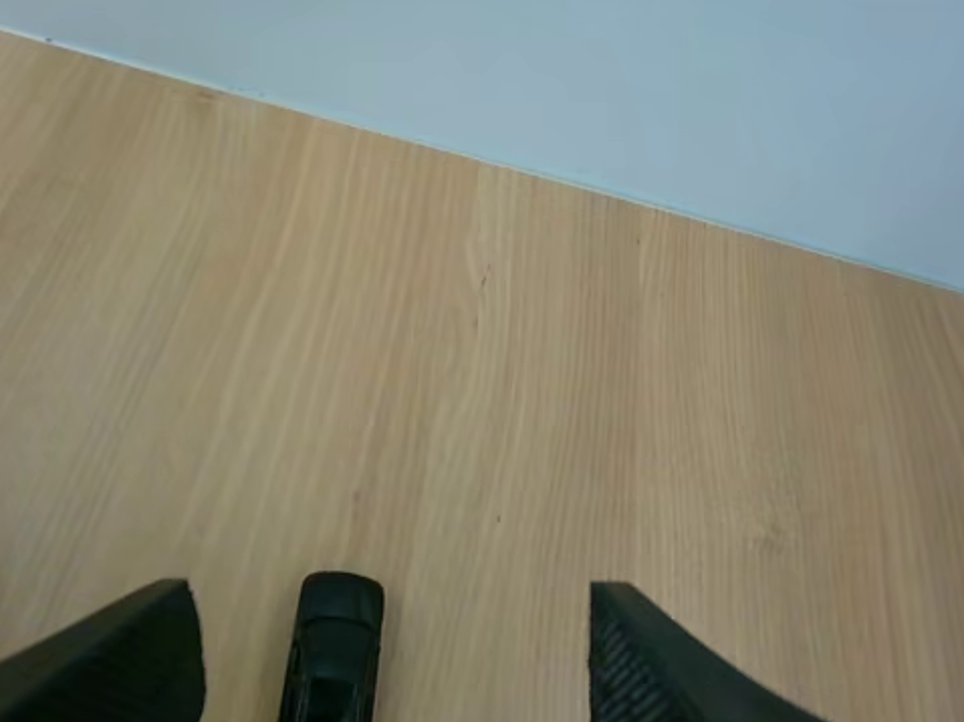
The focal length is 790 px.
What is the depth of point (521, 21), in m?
0.318
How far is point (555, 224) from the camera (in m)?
0.370
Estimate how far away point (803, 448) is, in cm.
34.0
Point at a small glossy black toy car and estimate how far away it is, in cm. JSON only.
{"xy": [327, 704], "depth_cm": 22.4}
